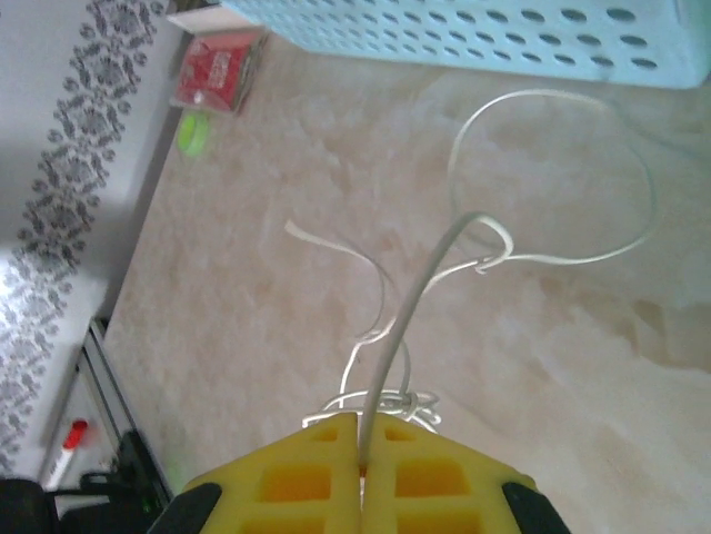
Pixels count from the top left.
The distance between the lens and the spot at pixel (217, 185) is 41 cm.
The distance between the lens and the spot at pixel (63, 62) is 47 cm.
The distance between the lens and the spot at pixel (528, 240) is 19 cm.
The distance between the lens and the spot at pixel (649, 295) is 16 cm.
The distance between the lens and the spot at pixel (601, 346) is 17 cm.
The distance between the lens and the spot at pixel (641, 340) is 16 cm.
